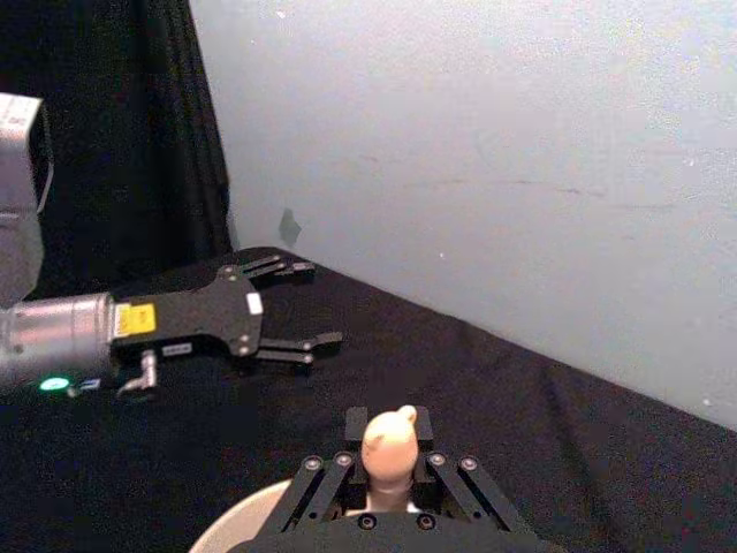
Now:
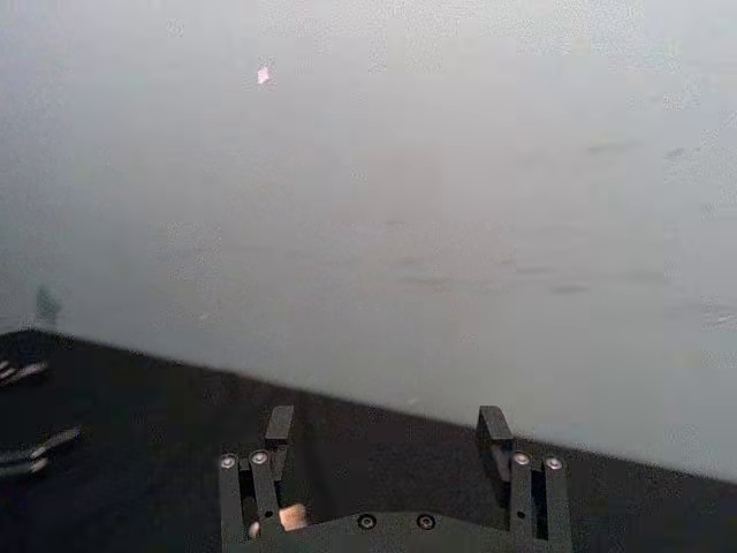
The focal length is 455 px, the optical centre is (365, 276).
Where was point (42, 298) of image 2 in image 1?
[285, 221]
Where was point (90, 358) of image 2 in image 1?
[321, 280]
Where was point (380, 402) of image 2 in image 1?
[649, 386]
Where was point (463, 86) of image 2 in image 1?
out of view
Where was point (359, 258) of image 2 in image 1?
[670, 198]
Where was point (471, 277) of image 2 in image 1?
out of view
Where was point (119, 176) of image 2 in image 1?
[379, 97]
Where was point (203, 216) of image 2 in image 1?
[464, 139]
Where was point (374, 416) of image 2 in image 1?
[644, 401]
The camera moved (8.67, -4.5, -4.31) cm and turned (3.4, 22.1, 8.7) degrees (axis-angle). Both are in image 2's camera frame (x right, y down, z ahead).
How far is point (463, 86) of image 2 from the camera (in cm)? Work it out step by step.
Same point in image 1: out of view, so can't triangulate
Depth by eye ≈ 37.4 cm
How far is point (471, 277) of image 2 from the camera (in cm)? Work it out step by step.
Same point in image 1: out of view, so can't triangulate
Depth by eye ≈ 43.2 cm
